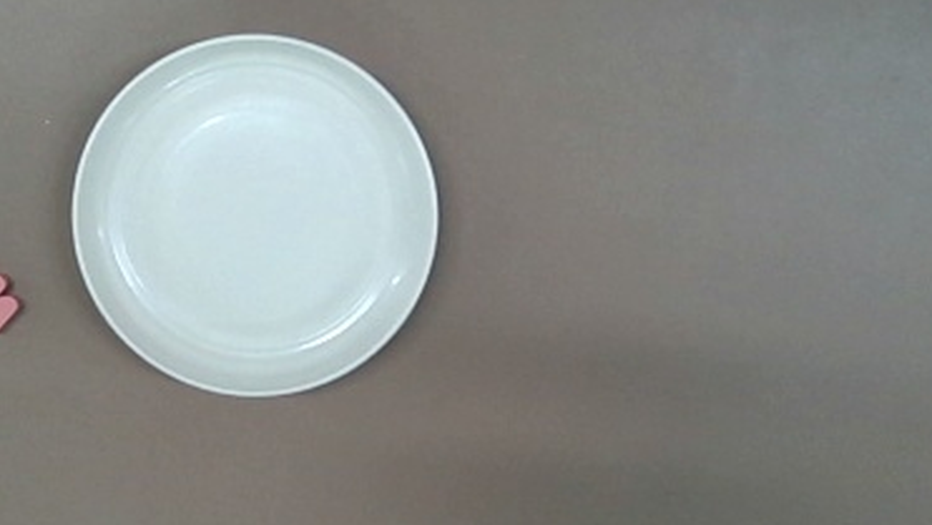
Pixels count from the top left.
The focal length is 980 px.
Set the gripper width for the plate at (252, 204): how wide is it?
=> 19.6 cm
the depth at the plate at (252, 204)?
=> 54.6 cm
